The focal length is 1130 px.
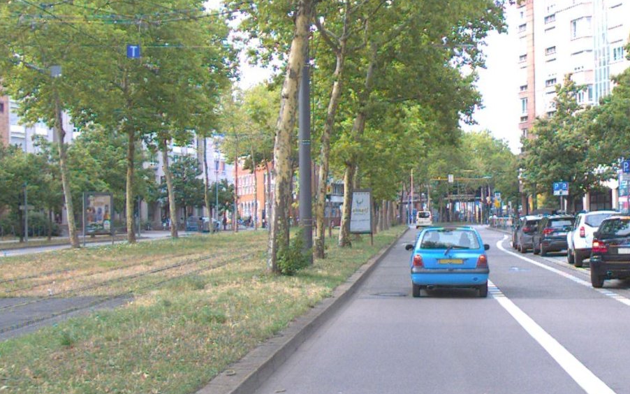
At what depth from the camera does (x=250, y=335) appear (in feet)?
42.8

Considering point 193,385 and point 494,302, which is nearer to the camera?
point 193,385

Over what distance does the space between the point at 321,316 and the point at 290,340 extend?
11.4 feet

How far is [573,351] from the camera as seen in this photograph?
502 inches

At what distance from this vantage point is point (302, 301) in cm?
1811

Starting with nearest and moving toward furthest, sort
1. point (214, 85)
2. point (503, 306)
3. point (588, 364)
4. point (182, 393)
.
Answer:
point (182, 393) < point (588, 364) < point (503, 306) < point (214, 85)

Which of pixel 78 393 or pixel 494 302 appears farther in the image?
pixel 494 302

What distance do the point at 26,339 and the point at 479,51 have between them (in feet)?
119

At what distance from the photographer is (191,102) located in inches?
2376

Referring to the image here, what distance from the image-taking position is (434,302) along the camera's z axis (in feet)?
69.0

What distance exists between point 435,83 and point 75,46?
709 inches

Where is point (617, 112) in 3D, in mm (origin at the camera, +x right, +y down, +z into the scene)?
(9722, -2612, 35581)

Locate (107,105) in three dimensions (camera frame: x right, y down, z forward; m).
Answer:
(-9.45, -3.97, 53.15)

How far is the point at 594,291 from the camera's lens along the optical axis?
23.2 m

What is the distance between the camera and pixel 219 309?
1690cm

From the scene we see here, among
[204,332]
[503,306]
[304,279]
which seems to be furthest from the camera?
[304,279]

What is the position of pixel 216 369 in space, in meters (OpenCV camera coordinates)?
(-0.84, 1.43, 9.94)

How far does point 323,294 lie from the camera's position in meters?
20.4

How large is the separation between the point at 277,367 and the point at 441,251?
1098cm

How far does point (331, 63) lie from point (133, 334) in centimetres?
3129

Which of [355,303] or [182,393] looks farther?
[355,303]

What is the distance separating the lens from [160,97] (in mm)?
61090

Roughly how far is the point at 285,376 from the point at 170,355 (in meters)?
1.17
